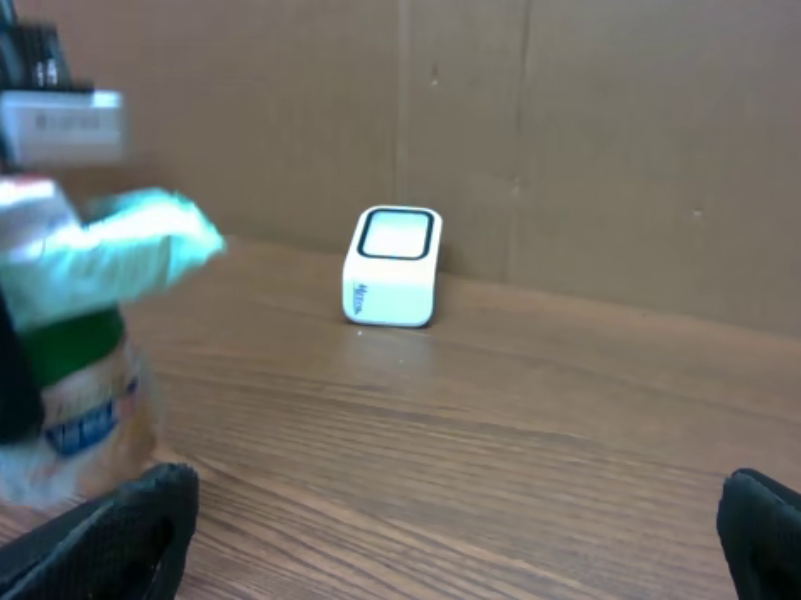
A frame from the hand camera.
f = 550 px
Would a ruler show the scanner as wider than 1 inch? Format: JSON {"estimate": true}
The packet near [110, 262] and the scanner near [392, 267]: distance (inches)? Format: JSON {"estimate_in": 13.2}
closer one? the scanner / the packet
Format: JSON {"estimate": "packet"}
